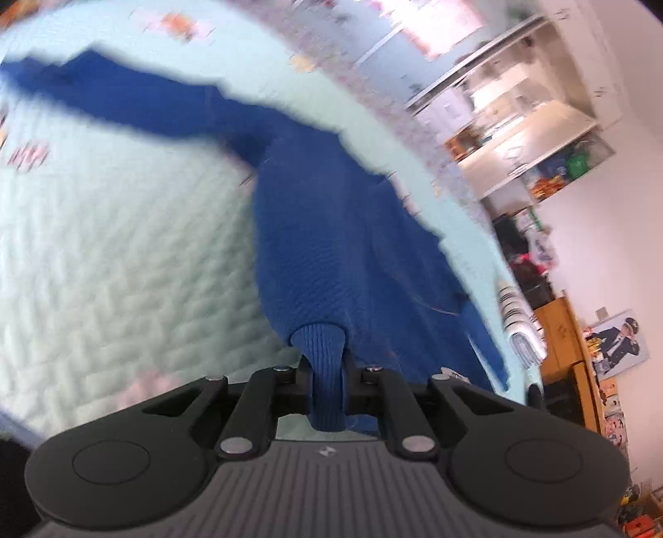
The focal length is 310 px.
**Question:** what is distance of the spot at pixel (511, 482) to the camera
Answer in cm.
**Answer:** Around 4.2 cm.

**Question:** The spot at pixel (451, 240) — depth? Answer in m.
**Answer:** Close to 0.781 m.

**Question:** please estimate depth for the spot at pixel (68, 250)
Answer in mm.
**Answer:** The camera is 163 mm from the spot at pixel (68, 250).

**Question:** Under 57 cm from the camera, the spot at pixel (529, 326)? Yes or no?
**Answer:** no

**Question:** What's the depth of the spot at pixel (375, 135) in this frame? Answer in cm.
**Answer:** The spot at pixel (375, 135) sits about 77.2 cm away.

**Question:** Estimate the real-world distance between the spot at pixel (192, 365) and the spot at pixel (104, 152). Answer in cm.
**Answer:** ~21.1 cm

